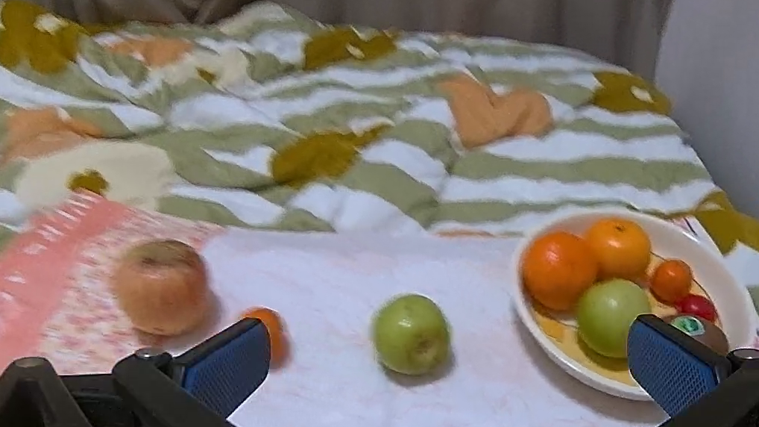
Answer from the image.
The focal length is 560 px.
Question: In image coordinates where x increases rightward, what sign, negative or positive, does the horizontal displacement from the green apple at pixel [412, 334] to the reddish apple at pixel [162, 286] have?
Answer: negative

Question: From the camera's view, is the claim 'the reddish apple at pixel [162, 286] is not left of the green apple at pixel [412, 334]' mistaken?
Answer: yes

